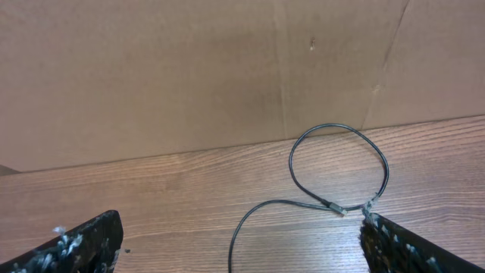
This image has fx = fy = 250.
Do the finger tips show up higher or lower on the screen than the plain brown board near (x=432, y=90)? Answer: The finger tips are lower in the image.
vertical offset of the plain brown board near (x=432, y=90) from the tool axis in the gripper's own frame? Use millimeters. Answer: Move 31 millimeters down.
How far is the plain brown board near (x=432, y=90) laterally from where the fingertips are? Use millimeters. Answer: Should be 297 millimeters to the right.
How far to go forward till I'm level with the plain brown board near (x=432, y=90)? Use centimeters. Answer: 30.6 centimeters forward.
